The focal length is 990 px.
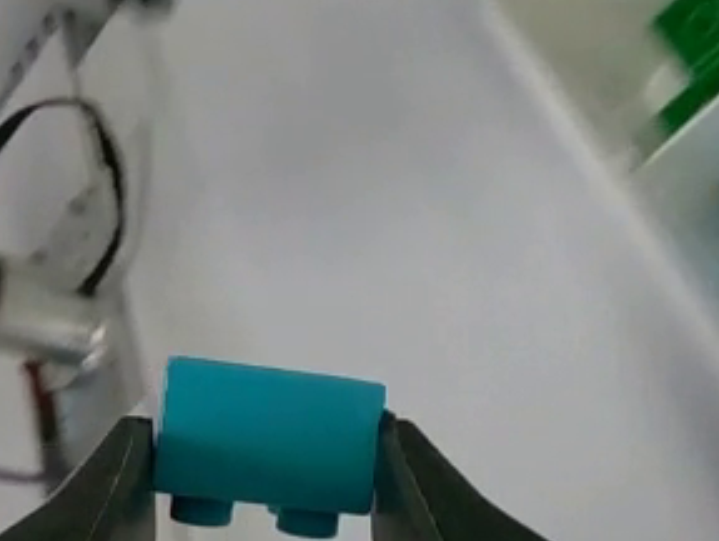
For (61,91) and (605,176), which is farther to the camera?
(61,91)

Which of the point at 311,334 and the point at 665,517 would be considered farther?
the point at 311,334

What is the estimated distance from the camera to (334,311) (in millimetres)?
513

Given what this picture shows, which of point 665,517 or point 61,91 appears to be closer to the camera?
point 665,517

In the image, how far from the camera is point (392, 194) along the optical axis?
0.505 m

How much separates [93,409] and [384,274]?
26.0cm

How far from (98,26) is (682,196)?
0.685 metres

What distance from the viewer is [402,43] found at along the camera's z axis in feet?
1.733

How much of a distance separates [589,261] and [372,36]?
0.207 meters

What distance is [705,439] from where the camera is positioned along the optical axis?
14.01 inches

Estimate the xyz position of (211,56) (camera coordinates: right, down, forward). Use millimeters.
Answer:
(-101, -145, 669)

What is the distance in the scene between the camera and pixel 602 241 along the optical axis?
40.9 centimetres

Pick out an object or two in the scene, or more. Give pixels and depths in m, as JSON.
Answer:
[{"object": "tray", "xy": [569, 23], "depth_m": 0.375}, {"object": "small cyan lego", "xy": [269, 437], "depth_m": 0.139}]

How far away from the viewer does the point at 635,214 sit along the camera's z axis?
290mm

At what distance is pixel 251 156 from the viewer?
1.979 ft

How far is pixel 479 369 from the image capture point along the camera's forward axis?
436mm

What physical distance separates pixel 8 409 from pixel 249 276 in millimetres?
286

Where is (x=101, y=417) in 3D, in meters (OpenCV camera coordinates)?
(-0.171, 0.097, 0.638)
